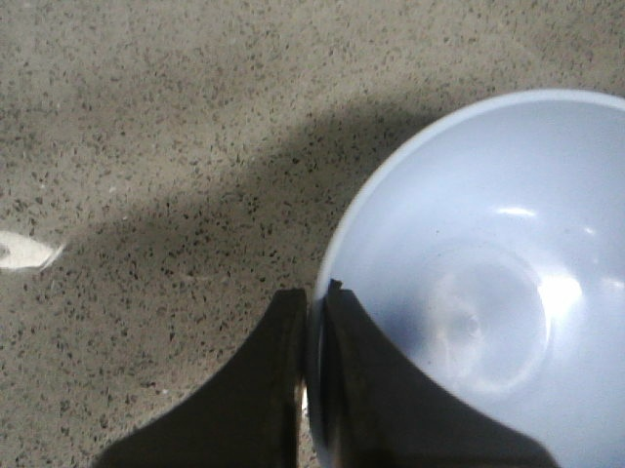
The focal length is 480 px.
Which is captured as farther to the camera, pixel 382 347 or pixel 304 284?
pixel 304 284

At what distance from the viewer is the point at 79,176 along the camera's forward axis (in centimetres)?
21.7

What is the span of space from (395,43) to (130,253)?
166 mm

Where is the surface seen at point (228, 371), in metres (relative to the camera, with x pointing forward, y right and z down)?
(0.081, -0.014, 0.027)

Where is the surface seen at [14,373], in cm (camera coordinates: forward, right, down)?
(20.4, -12.7, 6.8)

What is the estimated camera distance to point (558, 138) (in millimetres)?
142

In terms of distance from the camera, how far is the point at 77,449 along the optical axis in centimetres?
20.4

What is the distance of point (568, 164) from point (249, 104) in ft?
0.468

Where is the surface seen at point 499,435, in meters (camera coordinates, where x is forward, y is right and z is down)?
(0.063, 0.024, 0.029)

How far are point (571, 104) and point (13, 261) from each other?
220 millimetres

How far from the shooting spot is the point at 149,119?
0.737 feet

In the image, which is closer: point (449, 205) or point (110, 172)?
point (449, 205)

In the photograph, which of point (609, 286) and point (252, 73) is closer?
point (609, 286)

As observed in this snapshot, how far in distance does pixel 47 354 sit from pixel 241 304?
8.4 centimetres

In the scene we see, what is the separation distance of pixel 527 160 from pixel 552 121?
18 mm

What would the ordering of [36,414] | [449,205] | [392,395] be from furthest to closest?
[36,414] → [449,205] → [392,395]

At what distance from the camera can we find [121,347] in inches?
8.33

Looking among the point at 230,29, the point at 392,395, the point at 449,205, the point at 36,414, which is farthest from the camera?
the point at 230,29

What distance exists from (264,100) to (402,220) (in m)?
0.111

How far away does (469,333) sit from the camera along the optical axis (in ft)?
0.557

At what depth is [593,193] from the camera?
0.156m

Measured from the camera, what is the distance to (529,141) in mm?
144

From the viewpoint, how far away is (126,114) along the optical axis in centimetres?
22.3
